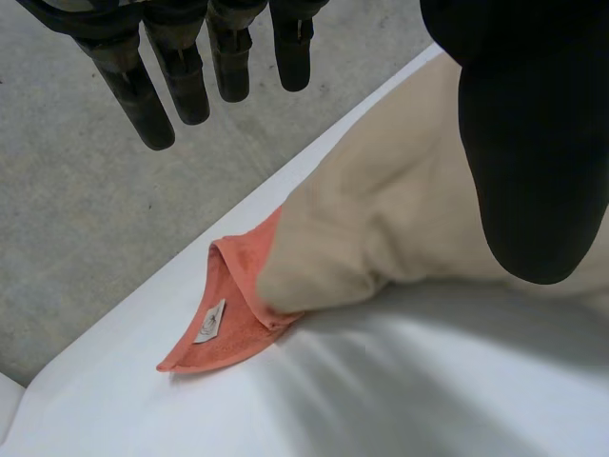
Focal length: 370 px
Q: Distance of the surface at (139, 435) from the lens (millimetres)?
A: 320 millimetres.
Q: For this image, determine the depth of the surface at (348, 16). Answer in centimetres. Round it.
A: 75 centimetres.
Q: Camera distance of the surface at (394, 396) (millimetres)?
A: 204 millimetres.
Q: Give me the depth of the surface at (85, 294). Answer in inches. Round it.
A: 26 inches.
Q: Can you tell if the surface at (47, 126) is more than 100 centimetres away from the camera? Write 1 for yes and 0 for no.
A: 0
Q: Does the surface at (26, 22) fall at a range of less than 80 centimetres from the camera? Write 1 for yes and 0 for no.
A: 1
